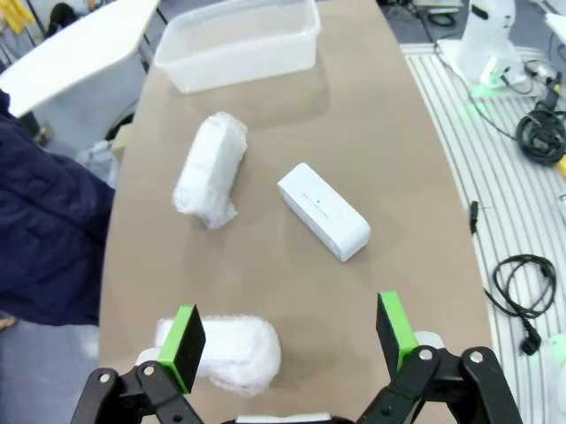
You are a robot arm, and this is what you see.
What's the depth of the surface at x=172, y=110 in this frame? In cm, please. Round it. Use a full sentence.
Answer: Seen from the camera, the surface at x=172, y=110 lies at a depth of 62 cm.
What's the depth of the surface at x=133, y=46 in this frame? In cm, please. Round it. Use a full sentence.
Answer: Seen from the camera, the surface at x=133, y=46 lies at a depth of 80 cm.
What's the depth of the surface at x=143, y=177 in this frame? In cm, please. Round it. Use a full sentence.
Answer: Seen from the camera, the surface at x=143, y=177 lies at a depth of 56 cm.
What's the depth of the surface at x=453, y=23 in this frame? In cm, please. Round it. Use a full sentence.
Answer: Seen from the camera, the surface at x=453, y=23 lies at a depth of 191 cm.
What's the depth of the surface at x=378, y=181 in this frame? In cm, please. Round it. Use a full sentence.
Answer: Seen from the camera, the surface at x=378, y=181 lies at a depth of 48 cm.
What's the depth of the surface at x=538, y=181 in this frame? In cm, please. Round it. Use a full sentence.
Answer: Seen from the camera, the surface at x=538, y=181 lies at a depth of 57 cm.
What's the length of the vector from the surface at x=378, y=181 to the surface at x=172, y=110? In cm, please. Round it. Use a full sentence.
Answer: The surface at x=172, y=110 lies at a distance from the surface at x=378, y=181 of about 44 cm.
